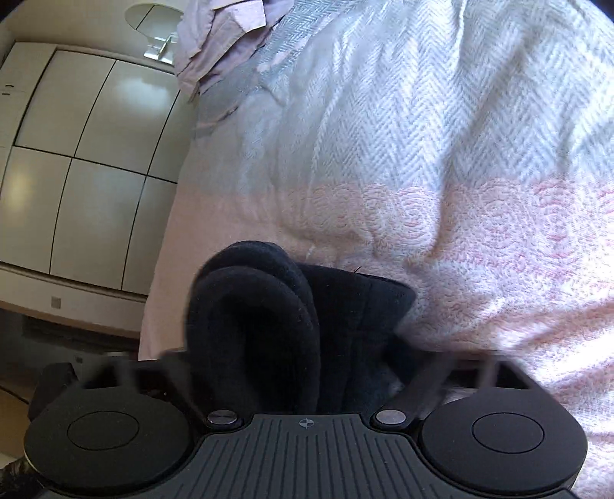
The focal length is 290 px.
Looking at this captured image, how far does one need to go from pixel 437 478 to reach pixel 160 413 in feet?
0.199

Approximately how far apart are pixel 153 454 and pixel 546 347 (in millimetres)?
197

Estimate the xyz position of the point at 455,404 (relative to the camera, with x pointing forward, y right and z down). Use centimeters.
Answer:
(5.8, 3.5, 3.3)

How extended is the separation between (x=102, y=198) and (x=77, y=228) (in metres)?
0.313

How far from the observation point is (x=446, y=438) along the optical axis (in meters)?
0.047

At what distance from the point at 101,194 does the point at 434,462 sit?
2.384 meters

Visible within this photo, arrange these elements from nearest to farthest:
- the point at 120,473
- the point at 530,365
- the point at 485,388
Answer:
the point at 120,473 < the point at 485,388 < the point at 530,365

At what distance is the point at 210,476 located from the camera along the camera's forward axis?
0.040 metres

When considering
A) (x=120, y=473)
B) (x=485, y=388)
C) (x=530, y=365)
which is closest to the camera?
(x=120, y=473)

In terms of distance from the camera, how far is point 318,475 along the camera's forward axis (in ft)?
0.139

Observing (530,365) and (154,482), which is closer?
(154,482)

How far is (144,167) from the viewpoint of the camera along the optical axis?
1833mm

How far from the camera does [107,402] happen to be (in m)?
0.053

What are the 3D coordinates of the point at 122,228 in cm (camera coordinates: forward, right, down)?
(186.0, -145.4, -31.0)

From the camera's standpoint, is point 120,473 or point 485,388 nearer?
point 120,473

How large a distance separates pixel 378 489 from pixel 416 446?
0.54 inches

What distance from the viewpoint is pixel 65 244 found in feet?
5.263

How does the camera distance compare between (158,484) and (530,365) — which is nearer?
(158,484)

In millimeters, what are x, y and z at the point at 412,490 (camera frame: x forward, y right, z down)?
(37, 18, 39)

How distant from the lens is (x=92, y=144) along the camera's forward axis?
5.067 ft

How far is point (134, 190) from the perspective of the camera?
6.045 ft

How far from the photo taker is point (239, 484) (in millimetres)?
39

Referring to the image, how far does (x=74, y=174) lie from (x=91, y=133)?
1.088ft
